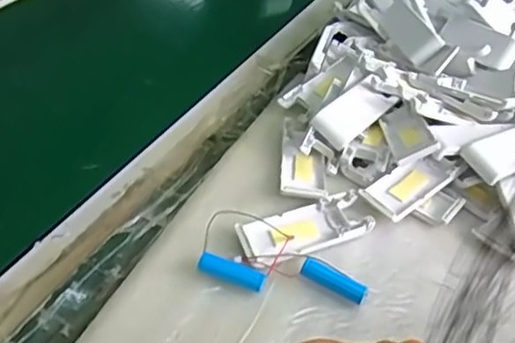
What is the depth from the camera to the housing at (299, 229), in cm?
49.9
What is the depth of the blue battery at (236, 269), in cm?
46.5
